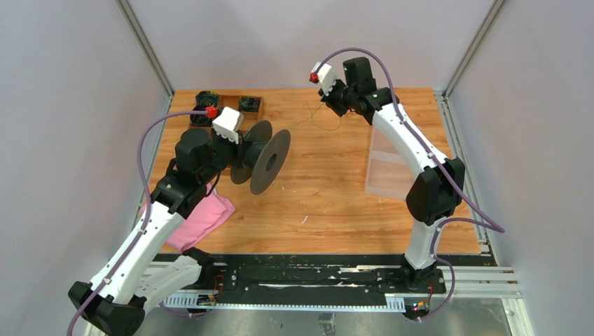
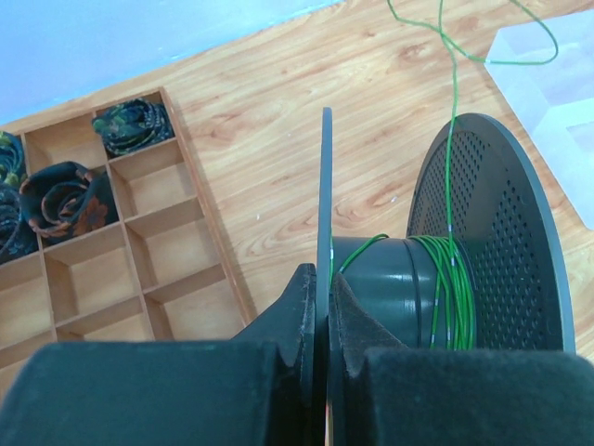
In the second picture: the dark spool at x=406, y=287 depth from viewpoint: 158 mm.
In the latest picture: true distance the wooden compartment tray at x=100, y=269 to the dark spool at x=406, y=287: 403 mm.
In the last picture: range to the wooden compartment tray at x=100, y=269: 463 mm.
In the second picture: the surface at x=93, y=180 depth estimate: 424 mm.
